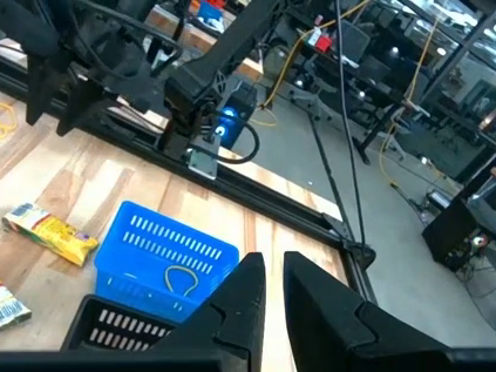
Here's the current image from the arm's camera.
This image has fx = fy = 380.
Compute the real length of the yellow crayon packet at (29, 221).
Answer: ~90 mm.
will need to grip the yellow crayon packet at (29, 221), how wide is it
Answer: ~31 mm.
In terms of distance to the camera, which is greater: the yellow crayon packet at (29, 221) or the slotted blue plastic tray at (149, 244)?
Answer: The slotted blue plastic tray.
